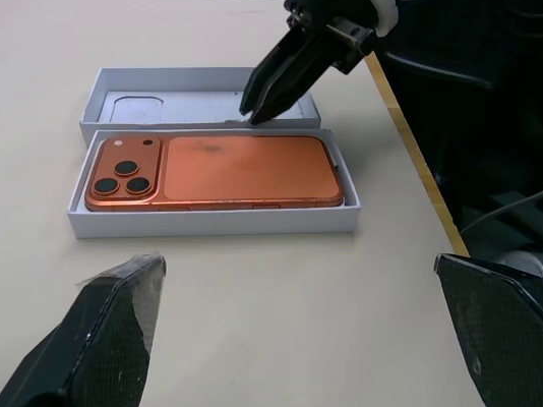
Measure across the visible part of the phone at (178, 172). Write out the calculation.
Real size ≈ 15.7 cm
Endpoints: (92, 172), (335, 172)
Size in pixels = 335 - 92 = 243 px
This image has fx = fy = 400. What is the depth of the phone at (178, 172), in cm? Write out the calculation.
Depth = focal length · real size / size in pixels = 400 · 15.7 / 243 = 25.8 cm
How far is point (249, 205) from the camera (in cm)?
24.5
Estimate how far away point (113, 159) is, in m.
0.26
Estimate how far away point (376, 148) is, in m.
0.31
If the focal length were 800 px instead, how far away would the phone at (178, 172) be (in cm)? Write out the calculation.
Depth = focal length · real size / size in pixels = 800 · 15.7 / 243 = 51.7 cm
